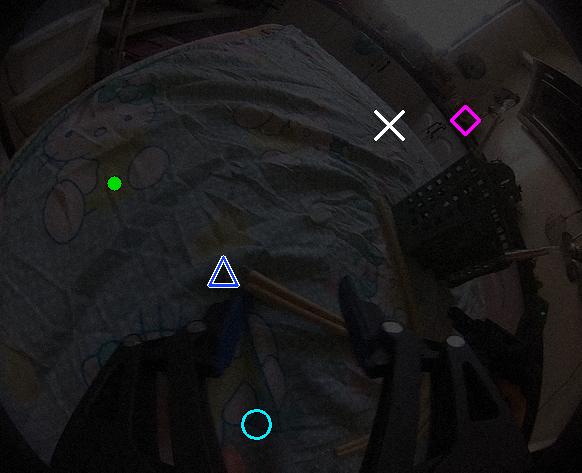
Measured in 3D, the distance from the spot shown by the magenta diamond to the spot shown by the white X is 171 centimeters.
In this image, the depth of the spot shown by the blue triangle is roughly 11 centimeters.
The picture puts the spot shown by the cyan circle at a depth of 9 centimeters.
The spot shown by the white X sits 39 centimeters from the camera.
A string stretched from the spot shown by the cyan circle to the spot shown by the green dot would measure 15 centimeters.
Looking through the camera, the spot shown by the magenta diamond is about 128 centimeters away.
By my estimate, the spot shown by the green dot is 9 centimeters from the camera.
